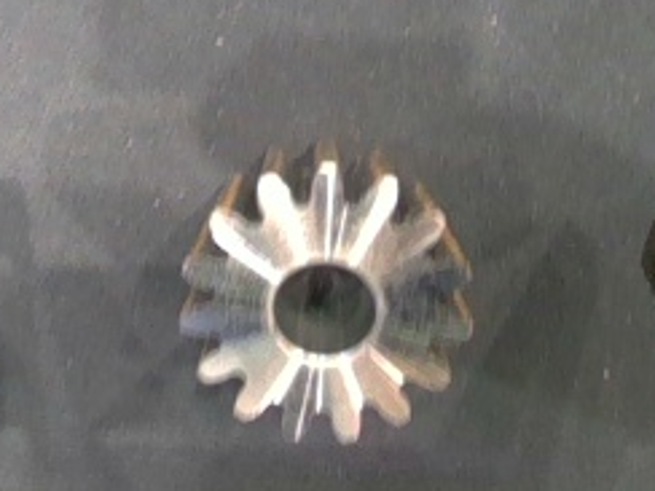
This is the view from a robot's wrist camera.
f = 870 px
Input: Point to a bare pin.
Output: bare pin not visible
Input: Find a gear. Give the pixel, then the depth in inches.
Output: [323, 315], 5.1 in
